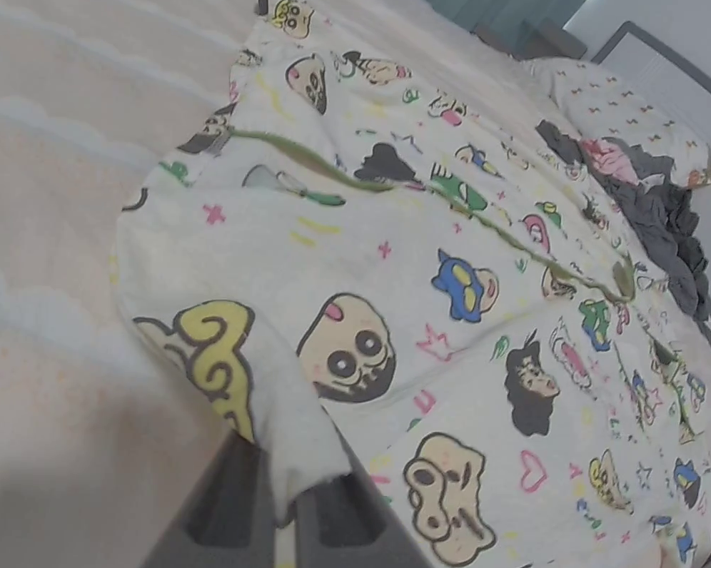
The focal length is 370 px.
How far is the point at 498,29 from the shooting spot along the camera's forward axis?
1.484m

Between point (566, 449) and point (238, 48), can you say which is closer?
point (566, 449)

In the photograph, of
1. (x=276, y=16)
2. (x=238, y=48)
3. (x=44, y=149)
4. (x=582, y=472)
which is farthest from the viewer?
(x=276, y=16)

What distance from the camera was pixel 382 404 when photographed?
13.8 centimetres

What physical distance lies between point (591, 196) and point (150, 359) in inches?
20.38

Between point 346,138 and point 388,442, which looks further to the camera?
point 346,138

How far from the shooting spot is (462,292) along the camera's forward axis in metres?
0.199

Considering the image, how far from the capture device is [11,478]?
0.207 ft

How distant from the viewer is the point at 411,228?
18.1cm

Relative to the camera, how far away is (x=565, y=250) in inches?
12.92

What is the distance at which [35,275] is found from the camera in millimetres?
88

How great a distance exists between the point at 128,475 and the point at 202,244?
0.074 meters

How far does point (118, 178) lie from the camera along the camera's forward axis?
0.399 ft

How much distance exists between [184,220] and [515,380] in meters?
0.174

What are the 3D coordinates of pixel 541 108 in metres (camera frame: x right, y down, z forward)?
(0.476, -0.406, 0.819)

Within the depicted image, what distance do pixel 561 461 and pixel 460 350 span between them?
86 mm

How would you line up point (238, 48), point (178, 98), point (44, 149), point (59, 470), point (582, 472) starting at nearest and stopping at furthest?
point (59, 470)
point (44, 149)
point (178, 98)
point (582, 472)
point (238, 48)

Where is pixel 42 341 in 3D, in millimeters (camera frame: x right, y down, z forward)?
(-86, 20, 82)

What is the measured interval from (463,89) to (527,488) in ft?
1.665

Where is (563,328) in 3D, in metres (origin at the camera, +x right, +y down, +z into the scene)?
(0.144, 0.034, 0.250)

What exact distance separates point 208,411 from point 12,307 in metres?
0.066

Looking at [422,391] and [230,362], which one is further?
[422,391]

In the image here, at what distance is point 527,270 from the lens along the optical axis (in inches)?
10.12
